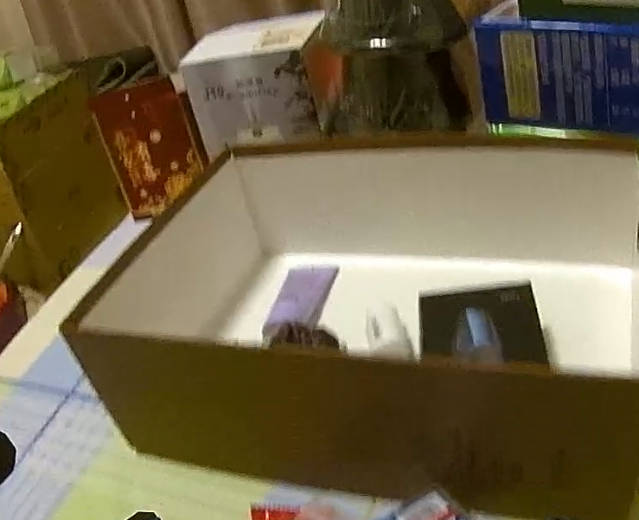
How far does the camera sit from pixel [501, 201] in centimetres? Just the number.
49.0

Camera-to-pixel [109, 85] range in centimetres? Just the number.
155.1

From the camera, how far is pixel [54, 163] in centimetres? Just the number.
132.2

